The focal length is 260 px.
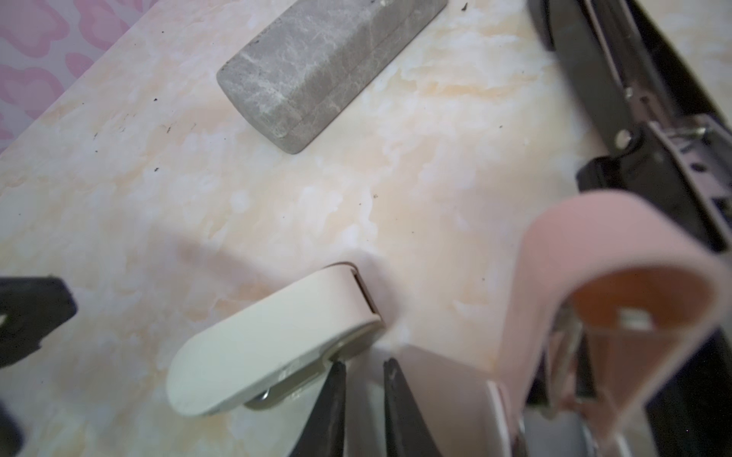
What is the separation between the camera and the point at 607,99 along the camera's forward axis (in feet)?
0.328

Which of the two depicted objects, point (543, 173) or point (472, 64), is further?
point (472, 64)

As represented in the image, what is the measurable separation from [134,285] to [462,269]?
0.182m

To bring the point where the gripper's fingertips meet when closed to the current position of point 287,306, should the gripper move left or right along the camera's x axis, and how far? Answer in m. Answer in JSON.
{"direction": "left", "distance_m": 0.024}

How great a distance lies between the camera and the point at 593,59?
107mm

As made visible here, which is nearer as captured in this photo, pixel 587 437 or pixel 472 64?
pixel 587 437

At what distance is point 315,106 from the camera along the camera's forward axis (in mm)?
147

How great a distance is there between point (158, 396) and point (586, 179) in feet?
0.685

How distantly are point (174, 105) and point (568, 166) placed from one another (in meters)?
0.290

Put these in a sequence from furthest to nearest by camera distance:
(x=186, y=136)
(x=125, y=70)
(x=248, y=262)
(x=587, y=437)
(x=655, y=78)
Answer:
(x=125, y=70), (x=186, y=136), (x=248, y=262), (x=655, y=78), (x=587, y=437)

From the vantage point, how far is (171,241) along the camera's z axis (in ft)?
0.516

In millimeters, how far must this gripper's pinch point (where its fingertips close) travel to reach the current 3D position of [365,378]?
7

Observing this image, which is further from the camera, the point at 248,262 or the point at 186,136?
the point at 186,136

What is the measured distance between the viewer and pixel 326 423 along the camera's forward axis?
0.214ft

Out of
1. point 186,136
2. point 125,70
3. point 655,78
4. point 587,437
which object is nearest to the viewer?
point 587,437

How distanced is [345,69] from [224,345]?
5.63 inches

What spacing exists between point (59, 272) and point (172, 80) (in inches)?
7.01

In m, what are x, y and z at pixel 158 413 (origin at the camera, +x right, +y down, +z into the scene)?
(-0.093, 0.078, 0.115)

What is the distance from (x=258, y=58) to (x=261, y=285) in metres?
0.123

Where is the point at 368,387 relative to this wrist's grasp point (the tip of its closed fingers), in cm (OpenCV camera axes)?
(0.3, 0.7, 0.4)

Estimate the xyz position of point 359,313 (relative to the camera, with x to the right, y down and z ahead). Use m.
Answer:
(-0.002, 0.026, 0.084)

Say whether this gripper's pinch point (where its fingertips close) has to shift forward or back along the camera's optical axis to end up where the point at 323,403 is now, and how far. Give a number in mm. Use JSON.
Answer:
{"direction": "back", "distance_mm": 23}

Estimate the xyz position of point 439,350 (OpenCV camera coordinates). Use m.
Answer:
(0.029, 0.044, 0.098)

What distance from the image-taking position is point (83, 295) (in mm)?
158

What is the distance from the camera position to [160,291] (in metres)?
0.144

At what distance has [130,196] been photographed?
0.613ft

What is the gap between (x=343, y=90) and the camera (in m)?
0.155
